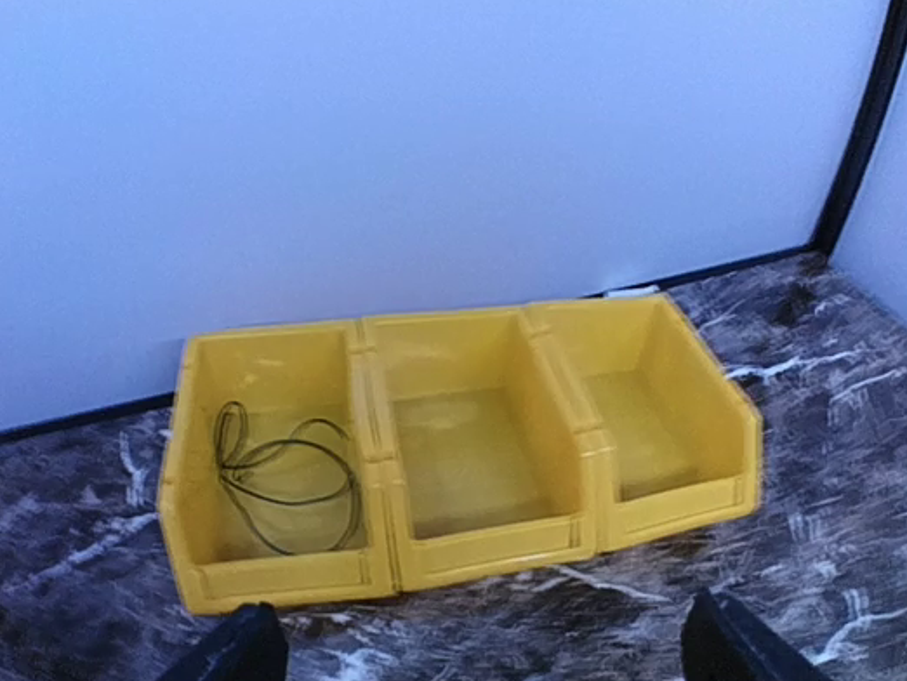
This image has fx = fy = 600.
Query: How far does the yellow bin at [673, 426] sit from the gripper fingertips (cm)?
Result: About 38.3 centimetres from the yellow bin at [673, 426].
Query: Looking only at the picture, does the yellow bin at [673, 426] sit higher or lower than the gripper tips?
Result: The yellow bin at [673, 426] is higher in the picture.
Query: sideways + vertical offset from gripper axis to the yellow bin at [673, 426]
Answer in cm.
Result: The gripper should go 15.3 centimetres to the right and 16.8 centimetres down.
